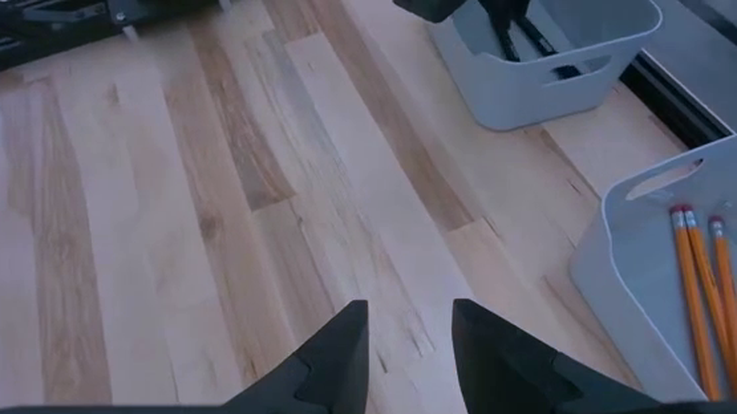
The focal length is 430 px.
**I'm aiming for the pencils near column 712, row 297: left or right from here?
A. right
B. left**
A

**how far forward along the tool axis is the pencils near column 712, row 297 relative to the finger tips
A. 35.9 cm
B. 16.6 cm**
B

